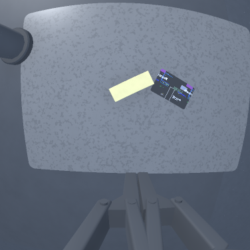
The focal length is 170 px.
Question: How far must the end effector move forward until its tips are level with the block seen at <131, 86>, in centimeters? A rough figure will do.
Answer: 23 centimeters

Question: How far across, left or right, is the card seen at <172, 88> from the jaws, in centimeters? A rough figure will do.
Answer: 9 centimeters right

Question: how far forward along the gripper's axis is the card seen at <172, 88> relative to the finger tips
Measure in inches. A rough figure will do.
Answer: 10 inches

